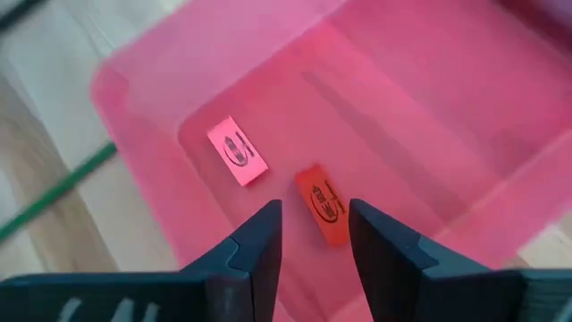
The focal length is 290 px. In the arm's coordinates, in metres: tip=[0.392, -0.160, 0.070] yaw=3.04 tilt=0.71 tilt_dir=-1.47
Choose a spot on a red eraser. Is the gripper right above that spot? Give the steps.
Red eraser: at (323, 205)
Where the gripper would land: (328, 231)
Error right in the image ~ -0.003 m
Error up in the image ~ 0.016 m
Image right, in the arm's axes = (cos(yaw), sin(yaw)) = (cos(3.04), sin(3.04)) = (-0.995, 0.101)
Image up, in the arm's axes = (-sin(yaw), cos(yaw)) = (-0.101, -0.995)
Move = error right * image right + error up * image up = -0.003 * (-0.995, 0.101) + 0.016 * (-0.101, -0.995) = (0.001, -0.016) m
Target = tip + move = (0.392, -0.160) + (0.001, -0.016) = (0.393, -0.176) m
Length of the move = sqrt(0.001**2 + (-0.016)**2) = 0.016 m
Lined up (within 0.02 m)? 0.016 < 0.02, so yes
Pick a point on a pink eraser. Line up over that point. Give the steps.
Pink eraser: at (238, 151)
Where the gripper would land: (328, 231)
Error right in the image ~ -0.057 m
Error up in the image ~ 0.053 m
Image right, in the arm's axes = (cos(yaw), sin(yaw)) = (cos(3.04), sin(3.04)) = (-0.995, 0.101)
Image up, in the arm's axes = (-sin(yaw), cos(yaw)) = (-0.101, -0.995)
Move = error right * image right + error up * image up = -0.057 * (-0.995, 0.101) + 0.053 * (-0.101, -0.995) = (0.051, -0.058) m
Target = tip + move = (0.392, -0.160) + (0.051, -0.058) = (0.443, -0.218) m
Length of the move = sqrt(0.051**2 + (-0.058)**2) = 0.077 m
Already lined up (within 0.02 m)? 0.077 >= 0.02, so no
